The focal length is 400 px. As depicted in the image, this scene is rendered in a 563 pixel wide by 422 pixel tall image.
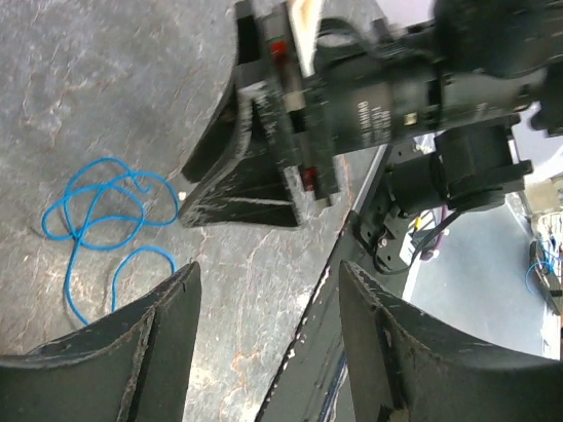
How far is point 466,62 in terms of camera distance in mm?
172

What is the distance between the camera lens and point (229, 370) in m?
0.295

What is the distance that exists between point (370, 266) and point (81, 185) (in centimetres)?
29.4

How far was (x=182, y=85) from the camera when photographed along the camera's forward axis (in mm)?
327

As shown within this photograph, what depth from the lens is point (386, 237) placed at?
17.59 inches

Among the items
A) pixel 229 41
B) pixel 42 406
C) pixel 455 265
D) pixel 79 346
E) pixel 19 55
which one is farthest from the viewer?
pixel 455 265

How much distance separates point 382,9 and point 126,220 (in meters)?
0.527

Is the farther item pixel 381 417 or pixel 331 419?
pixel 331 419

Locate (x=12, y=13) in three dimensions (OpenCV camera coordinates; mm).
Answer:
(-170, -125, 253)

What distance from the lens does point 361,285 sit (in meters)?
0.117

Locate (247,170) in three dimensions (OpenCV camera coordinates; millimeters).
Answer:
(-19, -21, 217)

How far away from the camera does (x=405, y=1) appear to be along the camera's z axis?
604mm

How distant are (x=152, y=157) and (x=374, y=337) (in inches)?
9.44

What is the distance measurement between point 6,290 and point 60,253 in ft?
0.111

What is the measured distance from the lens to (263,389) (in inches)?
12.22

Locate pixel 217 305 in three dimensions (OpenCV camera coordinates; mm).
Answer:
(-48, 71, 301)

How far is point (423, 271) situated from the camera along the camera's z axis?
50.1 cm

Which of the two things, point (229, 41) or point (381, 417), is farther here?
point (229, 41)

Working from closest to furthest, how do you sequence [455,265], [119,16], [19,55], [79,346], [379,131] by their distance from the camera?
[79,346]
[379,131]
[19,55]
[119,16]
[455,265]

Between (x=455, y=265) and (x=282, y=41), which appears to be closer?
(x=282, y=41)

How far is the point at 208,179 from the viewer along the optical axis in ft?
0.737

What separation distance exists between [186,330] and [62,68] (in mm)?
228

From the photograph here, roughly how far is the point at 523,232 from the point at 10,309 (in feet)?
2.697
